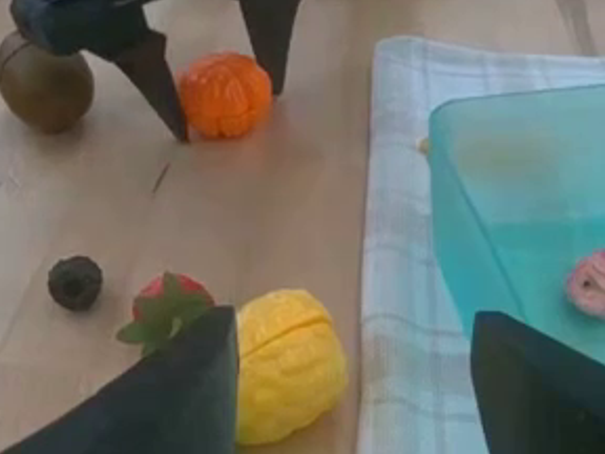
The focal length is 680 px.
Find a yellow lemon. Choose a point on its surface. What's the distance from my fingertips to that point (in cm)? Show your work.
Where the fingertips would meet: at (354, 356), depth: about 10.9 cm
Yellow lemon: at (293, 356), depth: about 23.2 cm
Ahead = object depth - fingertip depth = 23.2 - 10.9 = 12.3 cm
Right of the fingertips: about -0.9 cm
Down from the fingertips: about 2.1 cm
Straight-line distance = sqrt(ahead^2 + right^2 + down^2) = sqrt(12.3^2 + (-0.9)^2 + 2.1^2) = 12.5 cm
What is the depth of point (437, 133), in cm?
26.9
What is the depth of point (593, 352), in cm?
27.0
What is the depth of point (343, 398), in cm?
26.1
